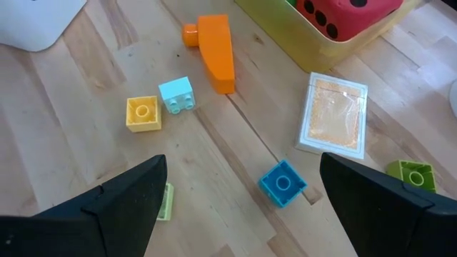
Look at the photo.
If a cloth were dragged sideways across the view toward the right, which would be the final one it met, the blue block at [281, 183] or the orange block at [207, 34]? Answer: the blue block
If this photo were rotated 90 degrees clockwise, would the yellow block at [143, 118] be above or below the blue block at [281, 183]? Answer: above
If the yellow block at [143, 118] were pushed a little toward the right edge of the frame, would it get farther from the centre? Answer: no
